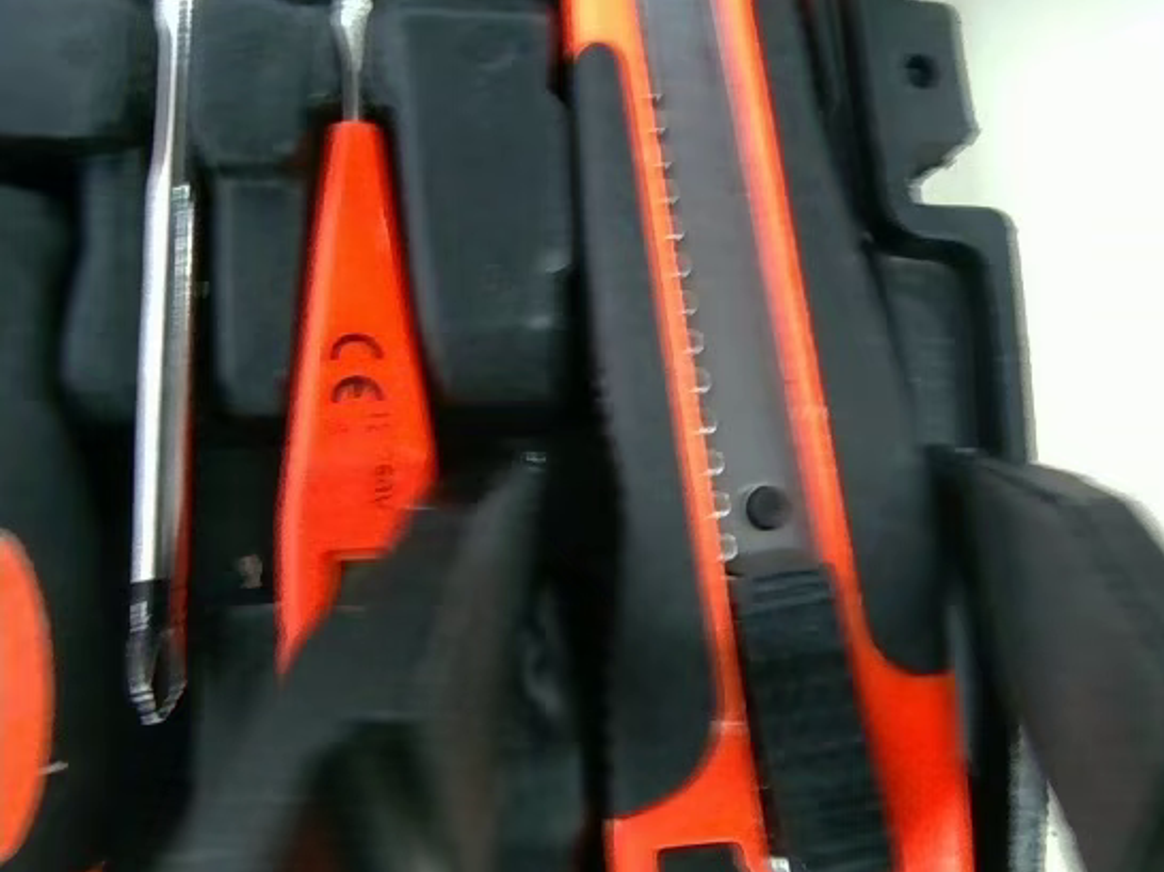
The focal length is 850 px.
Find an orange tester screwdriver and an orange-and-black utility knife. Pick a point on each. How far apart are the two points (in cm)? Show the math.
Orange tester screwdriver: pixel (363, 446), depth ~ 9.5 cm
Orange-and-black utility knife: pixel (783, 749), depth ~ 8.9 cm
Offset across the image ~ 5.6 cm
Depth offset = 9.5 - 8.9 = 0.6 cm
Total distance = sqrt(offset across the image**2 + depth offset**2) = sqrt(5.6**2 + 0.6**2) = 5.6 cm
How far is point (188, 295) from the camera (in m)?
0.10
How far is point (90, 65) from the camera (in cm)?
9.5
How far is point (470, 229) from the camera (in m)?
0.10
